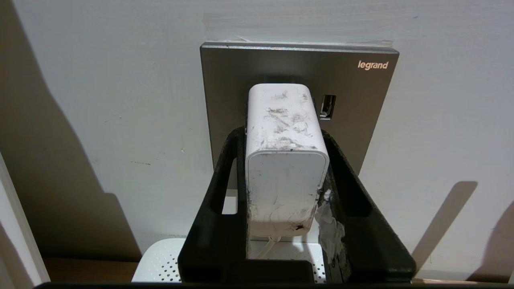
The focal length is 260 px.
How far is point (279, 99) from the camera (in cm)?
11.3
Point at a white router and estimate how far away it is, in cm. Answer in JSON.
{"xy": [160, 263], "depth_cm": 21.1}
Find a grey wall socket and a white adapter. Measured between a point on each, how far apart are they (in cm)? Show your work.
Grey wall socket: pixel (361, 100), depth ≈ 13.0 cm
White adapter: pixel (285, 160), depth ≈ 9.3 cm
Gap across the image ≈ 5.1 cm
Depth gap = 13.0 - 9.3 = 3.7 cm
Distance = sqrt(gap across the image^2 + depth gap^2) = sqrt(5.1^2 + 3.7^2) = 6.3 cm
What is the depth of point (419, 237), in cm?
20.0
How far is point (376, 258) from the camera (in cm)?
6.9
